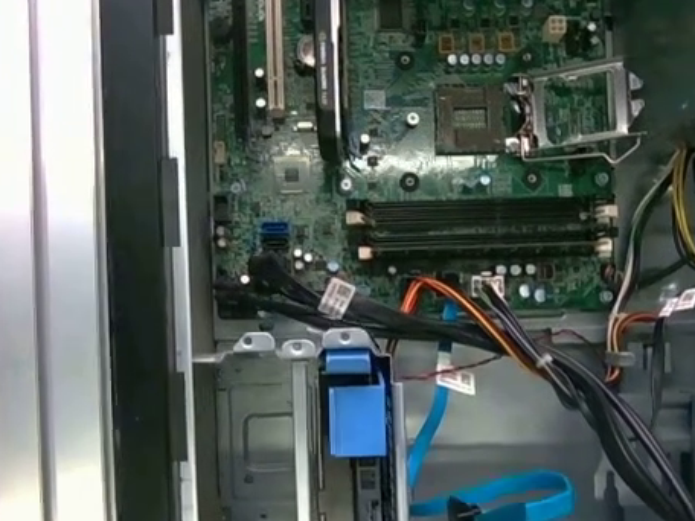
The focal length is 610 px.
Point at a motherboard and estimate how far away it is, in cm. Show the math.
Position in the image: (383, 148)
Edge pixels: (212, 140), (584, 140)
Apparent size = 584 - 212 = 372 px
True size ≈ 22.0 cm
Depth = focal length · true size / apparent size = 610 · 22.0 / 372 = 36.1 cm
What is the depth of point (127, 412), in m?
0.21
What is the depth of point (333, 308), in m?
0.30
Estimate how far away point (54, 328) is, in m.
0.38
